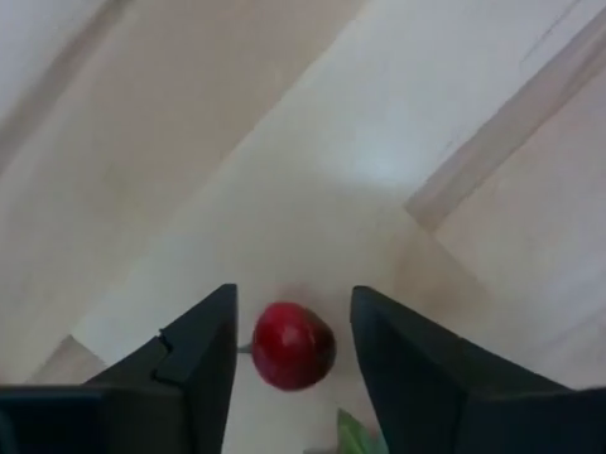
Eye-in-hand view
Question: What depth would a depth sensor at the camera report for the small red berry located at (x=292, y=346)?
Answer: That's 0.105 m.

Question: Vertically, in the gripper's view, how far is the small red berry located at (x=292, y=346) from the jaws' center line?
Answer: Around 0.009 m down, I think.

